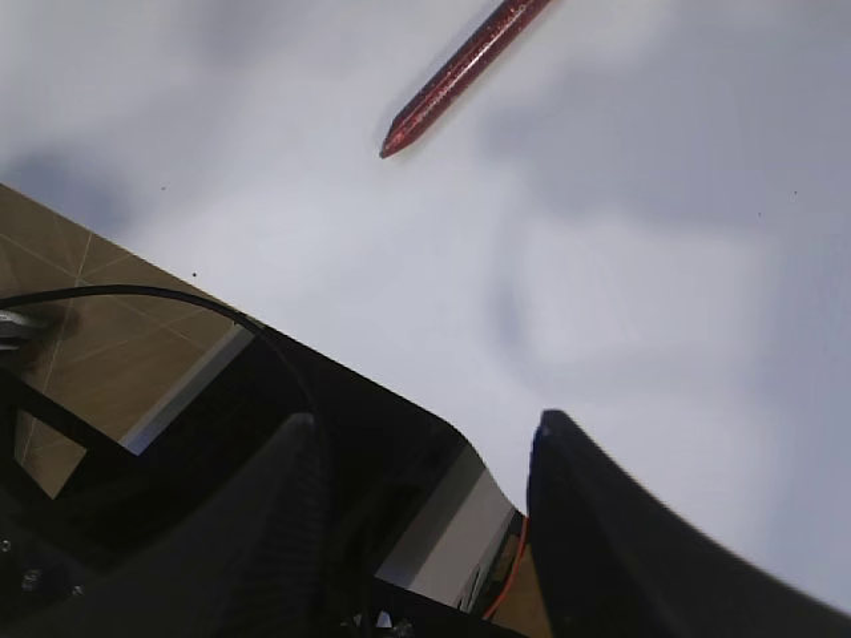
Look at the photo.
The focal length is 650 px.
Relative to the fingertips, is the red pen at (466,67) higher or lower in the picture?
higher
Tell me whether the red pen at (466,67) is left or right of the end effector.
right
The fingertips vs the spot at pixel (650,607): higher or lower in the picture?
higher
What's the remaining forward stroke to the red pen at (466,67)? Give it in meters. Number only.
0.202
